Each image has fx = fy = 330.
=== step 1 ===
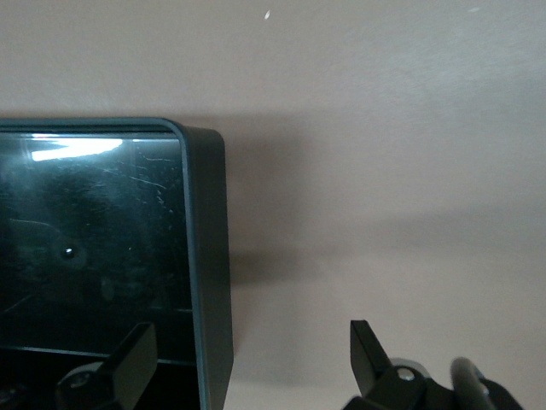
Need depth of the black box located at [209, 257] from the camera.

19.9 cm

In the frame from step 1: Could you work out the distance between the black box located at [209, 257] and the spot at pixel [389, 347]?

18.9 cm

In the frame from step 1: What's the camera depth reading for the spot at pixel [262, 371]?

31.0 cm

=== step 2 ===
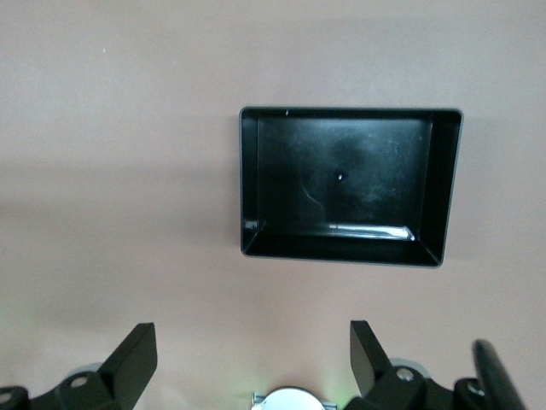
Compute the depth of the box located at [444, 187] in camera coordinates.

51.8 cm

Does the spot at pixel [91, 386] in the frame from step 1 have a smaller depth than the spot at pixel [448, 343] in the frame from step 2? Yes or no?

Yes

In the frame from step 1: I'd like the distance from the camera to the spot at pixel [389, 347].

28.6 cm

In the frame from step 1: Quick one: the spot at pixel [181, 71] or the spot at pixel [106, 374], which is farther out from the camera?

The spot at pixel [181, 71]

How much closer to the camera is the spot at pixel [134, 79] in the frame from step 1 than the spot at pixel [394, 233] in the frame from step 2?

35.8 cm

